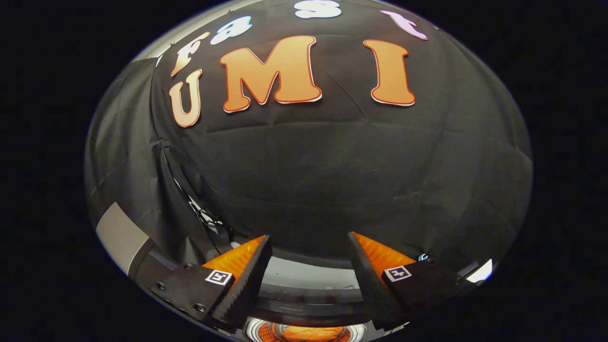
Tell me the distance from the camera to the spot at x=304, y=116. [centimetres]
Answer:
It's about 45 cm away.
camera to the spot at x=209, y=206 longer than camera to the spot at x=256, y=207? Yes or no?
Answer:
yes
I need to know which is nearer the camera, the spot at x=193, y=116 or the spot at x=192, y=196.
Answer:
The spot at x=193, y=116 is in front.
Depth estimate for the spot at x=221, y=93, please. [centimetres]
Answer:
That's 44 cm.
